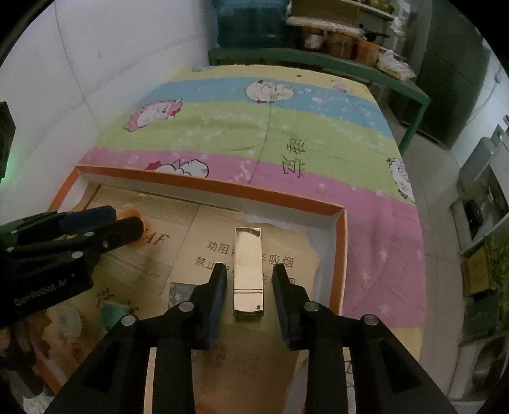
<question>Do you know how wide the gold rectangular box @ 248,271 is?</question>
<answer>1.8 centimeters.</answer>
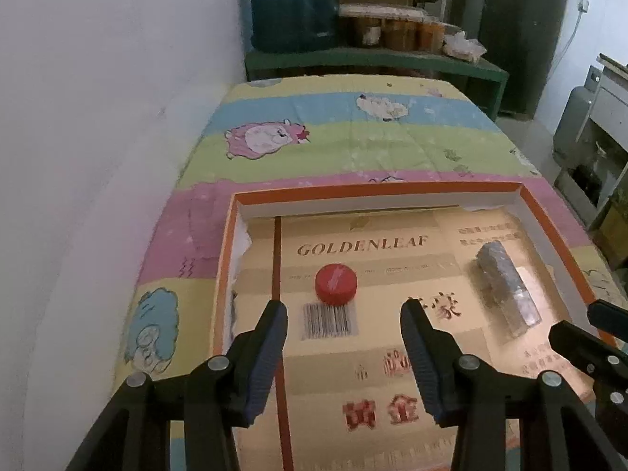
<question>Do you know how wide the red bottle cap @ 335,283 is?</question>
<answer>3.0 centimeters.</answer>
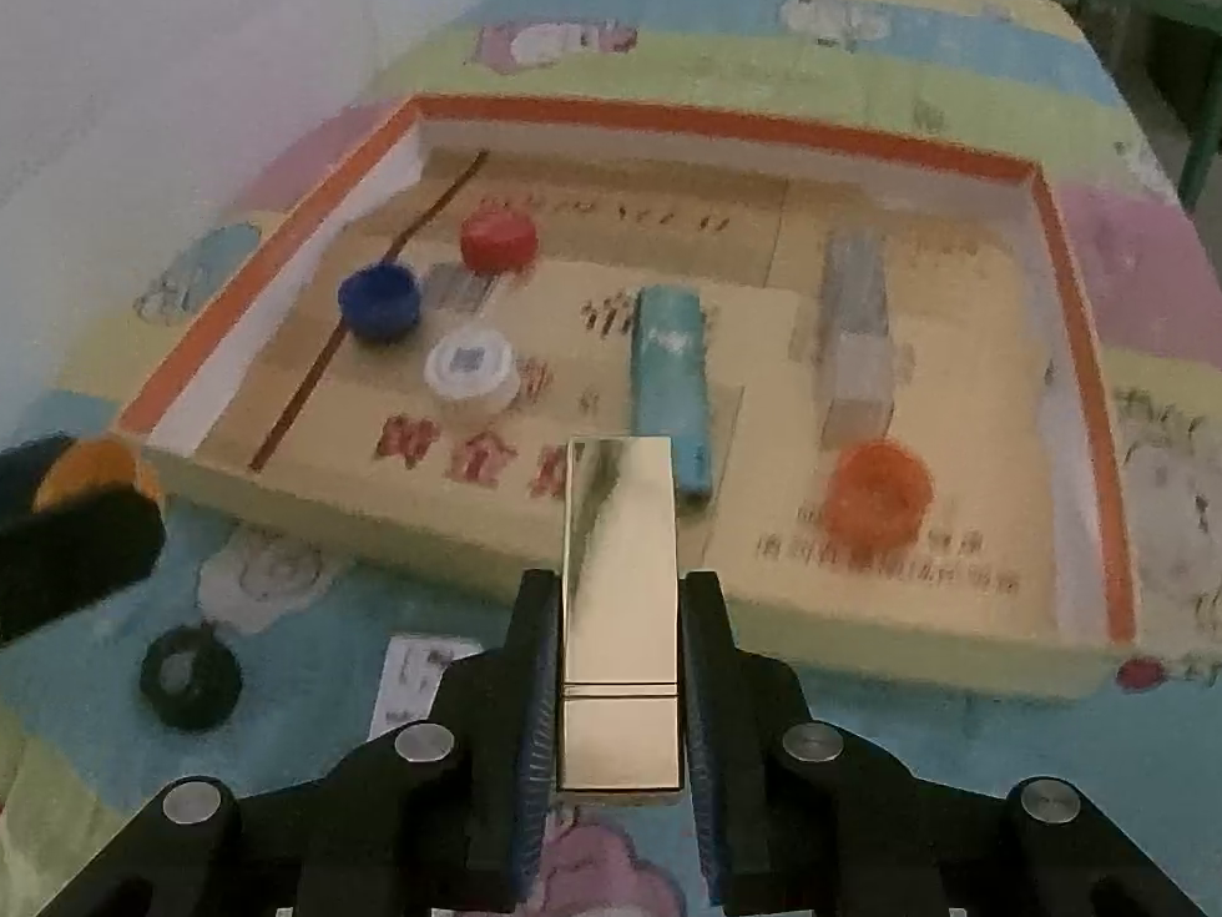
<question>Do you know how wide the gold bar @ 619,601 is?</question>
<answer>1.7 centimeters.</answer>
